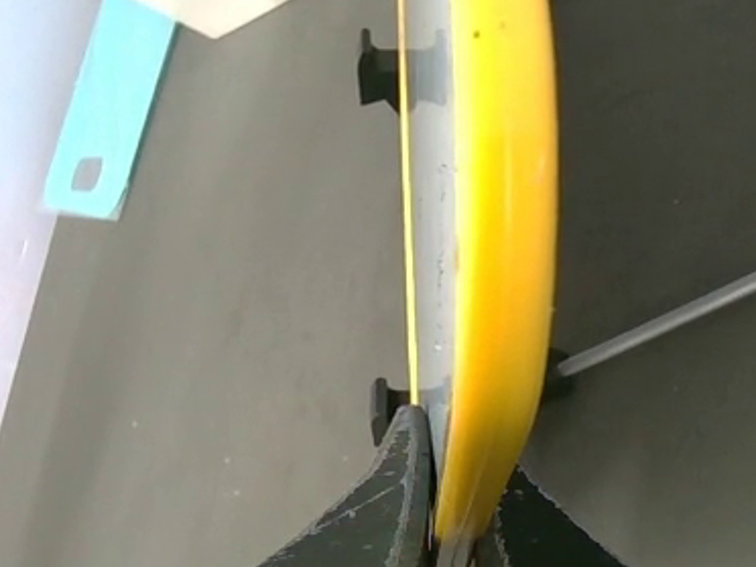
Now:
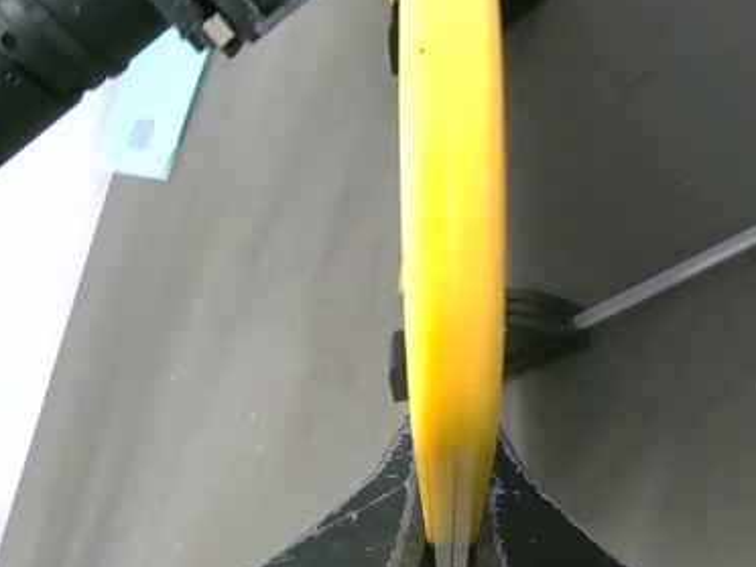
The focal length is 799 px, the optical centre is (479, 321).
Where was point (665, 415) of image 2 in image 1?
[665, 463]
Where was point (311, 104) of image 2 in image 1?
[274, 145]
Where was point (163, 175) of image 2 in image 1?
[114, 216]
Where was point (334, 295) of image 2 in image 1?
[309, 341]
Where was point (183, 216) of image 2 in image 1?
[140, 257]
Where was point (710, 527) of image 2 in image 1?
out of view
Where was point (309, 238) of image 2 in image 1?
[279, 282]
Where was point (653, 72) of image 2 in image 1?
[632, 120]
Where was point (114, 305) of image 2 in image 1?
[68, 350]
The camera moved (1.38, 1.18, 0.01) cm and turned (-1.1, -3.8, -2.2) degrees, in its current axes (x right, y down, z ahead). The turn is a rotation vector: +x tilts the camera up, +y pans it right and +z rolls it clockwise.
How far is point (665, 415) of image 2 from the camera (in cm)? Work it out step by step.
Match in image 1: (665, 463)
Lens distortion: small
Without the rotation = (665, 463) rotated by (1.1, 3.8, 2.2) degrees = (716, 458)
Shift in x = 716 - 665 = 51 px
Pixels from centre = 716 - 479 = 237 px
Depth = (focal length * move right - pixels from centre * move ahead) / shift = (799 * 1.38 - 237 * 0.01) / 51 = (1102.62 - 2.37) / 51 = 1100.25 / 51 = 21.6 cm
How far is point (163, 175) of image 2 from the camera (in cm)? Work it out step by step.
Match in image 1: (114, 216)
Lens distortion: small
Without the rotation = (114, 216) rotated by (1.1, 3.8, 2.2) degrees = (180, 191)
Shift in x = 180 - 163 = 17 px
Pixels from centre = 180 - 479 = -299 px
Depth = (focal length * move right - pixels from centre * move ahead) / shift = (799 * 1.38 - (-299) * 0.01) / 17 = (1102.62 - (-2.99)) / 17 = 1105.61 / 17 = 65.0 cm
